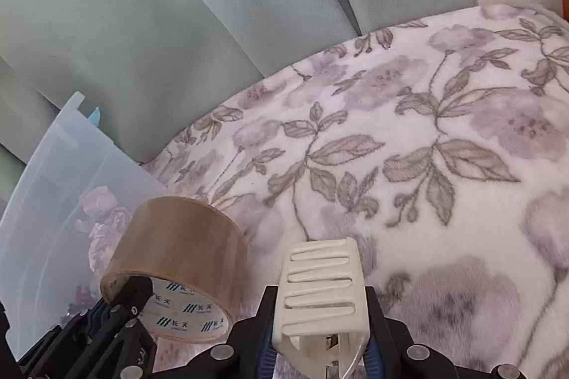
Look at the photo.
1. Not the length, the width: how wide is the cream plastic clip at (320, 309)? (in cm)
3.1 cm
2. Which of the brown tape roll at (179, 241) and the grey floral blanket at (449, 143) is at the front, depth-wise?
the brown tape roll
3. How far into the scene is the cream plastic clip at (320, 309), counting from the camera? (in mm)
98 mm
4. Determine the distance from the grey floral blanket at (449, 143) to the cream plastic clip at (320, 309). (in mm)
133 mm
